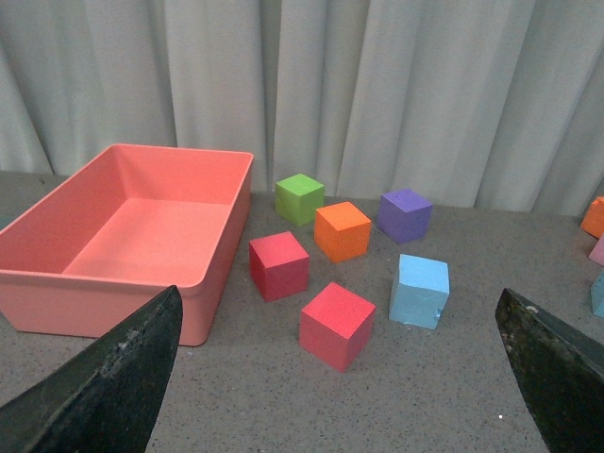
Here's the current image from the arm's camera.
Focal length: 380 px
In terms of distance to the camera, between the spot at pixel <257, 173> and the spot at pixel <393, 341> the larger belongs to the spot at pixel <257, 173>.
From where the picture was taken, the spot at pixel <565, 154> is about 66.9 centimetres away.
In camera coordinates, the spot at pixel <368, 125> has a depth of 63.8 centimetres.
